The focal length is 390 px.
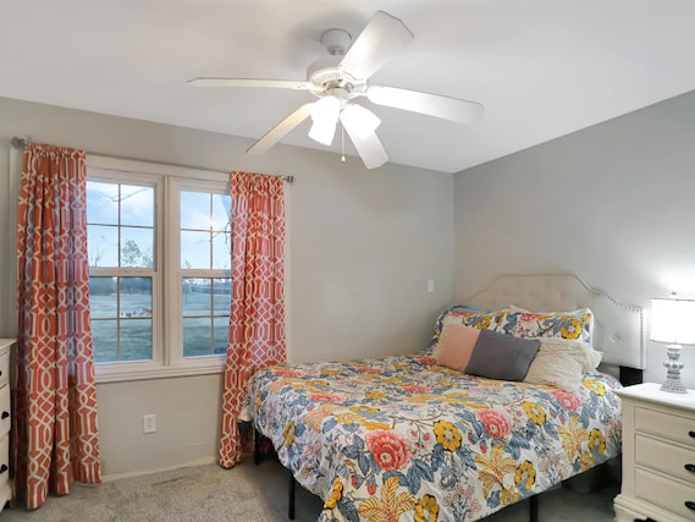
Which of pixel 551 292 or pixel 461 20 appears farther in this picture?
pixel 551 292

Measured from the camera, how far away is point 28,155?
2.21 metres

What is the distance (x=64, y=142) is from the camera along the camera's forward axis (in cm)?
237

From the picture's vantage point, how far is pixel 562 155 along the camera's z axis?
303 centimetres

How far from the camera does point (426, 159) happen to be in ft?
11.6

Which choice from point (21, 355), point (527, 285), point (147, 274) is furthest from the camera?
point (527, 285)

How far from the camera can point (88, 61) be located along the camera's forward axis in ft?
6.23

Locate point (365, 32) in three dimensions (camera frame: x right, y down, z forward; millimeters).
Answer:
(56, -726, 1254)

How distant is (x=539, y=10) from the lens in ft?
5.32

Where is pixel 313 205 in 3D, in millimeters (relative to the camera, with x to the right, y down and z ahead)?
(-281, -444, 3167)

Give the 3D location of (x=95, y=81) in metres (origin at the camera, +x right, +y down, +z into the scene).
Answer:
(-1.37, -0.98, 2.09)

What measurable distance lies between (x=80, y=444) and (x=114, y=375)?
0.41 metres

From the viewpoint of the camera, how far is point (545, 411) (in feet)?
6.83

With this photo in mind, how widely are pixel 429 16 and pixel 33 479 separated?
119 inches

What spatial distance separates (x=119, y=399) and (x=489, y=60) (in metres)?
2.91

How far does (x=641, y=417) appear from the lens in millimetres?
2114

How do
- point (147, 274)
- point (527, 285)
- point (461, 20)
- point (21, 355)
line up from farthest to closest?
1. point (527, 285)
2. point (147, 274)
3. point (21, 355)
4. point (461, 20)

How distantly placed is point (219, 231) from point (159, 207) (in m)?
0.44

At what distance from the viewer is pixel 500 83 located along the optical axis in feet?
7.27

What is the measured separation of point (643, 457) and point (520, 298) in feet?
4.40

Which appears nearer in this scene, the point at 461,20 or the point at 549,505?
the point at 461,20

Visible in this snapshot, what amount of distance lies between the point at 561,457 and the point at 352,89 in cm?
207
